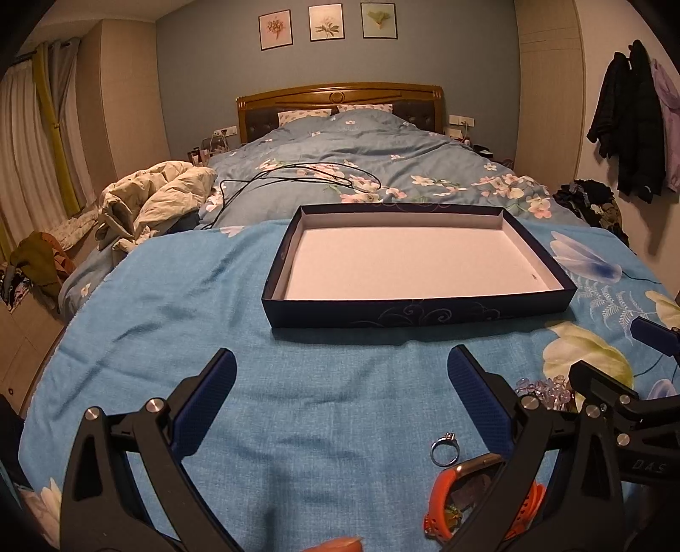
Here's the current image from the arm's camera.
- Which one is closer to the lens, point [394, 125] or point [202, 272], in this image?
- Point [202, 272].
- Judge whether point [312, 220] lies more than 90 cm away from the camera. Write 1 for yes and 0 for no.
- 0
- In this picture, how far from the camera is point [468, 184] (cm)?
- About 82.9 cm.
